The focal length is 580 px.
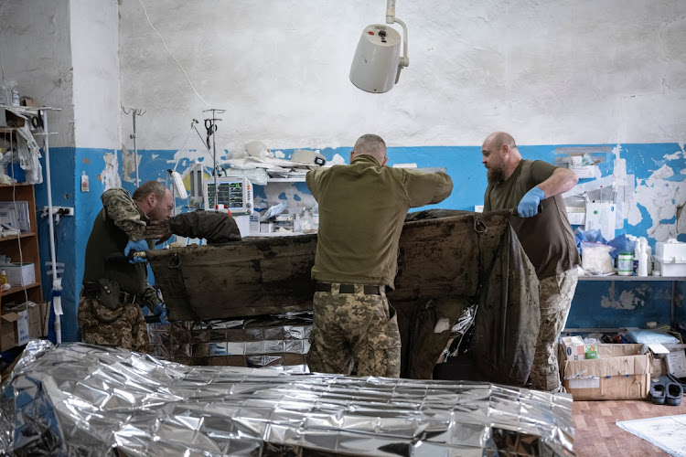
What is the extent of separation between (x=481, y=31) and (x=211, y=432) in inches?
170

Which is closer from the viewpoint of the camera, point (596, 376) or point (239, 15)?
point (596, 376)

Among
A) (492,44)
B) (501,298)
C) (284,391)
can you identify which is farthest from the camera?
(492,44)

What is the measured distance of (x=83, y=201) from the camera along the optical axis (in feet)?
15.2

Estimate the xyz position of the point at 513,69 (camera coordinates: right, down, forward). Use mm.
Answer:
(1420, -1329, 4844)

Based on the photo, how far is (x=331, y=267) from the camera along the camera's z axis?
101 inches

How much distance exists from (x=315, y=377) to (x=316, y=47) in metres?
3.85

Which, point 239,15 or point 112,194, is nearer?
point 112,194

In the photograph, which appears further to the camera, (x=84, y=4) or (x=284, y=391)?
(x=84, y=4)

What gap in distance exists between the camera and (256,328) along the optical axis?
2.87 meters

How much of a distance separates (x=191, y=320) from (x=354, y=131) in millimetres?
2646

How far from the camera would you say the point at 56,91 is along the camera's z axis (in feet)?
14.8

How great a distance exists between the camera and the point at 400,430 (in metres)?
1.34

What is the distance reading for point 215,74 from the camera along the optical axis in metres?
5.07

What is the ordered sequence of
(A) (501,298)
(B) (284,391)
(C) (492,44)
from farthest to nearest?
(C) (492,44) > (A) (501,298) > (B) (284,391)

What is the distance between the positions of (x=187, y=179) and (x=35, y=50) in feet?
4.94

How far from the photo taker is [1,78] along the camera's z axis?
460cm

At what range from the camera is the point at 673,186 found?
477cm

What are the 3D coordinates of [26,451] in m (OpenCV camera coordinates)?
(-0.77, 0.54, 1.41)

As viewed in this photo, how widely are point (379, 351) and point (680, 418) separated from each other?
7.76 feet

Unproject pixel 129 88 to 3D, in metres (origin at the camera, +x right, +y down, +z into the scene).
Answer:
(-1.89, -1.24, 5.14)

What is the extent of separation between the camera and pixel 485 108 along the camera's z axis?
490 centimetres

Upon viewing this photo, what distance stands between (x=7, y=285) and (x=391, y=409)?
147 inches
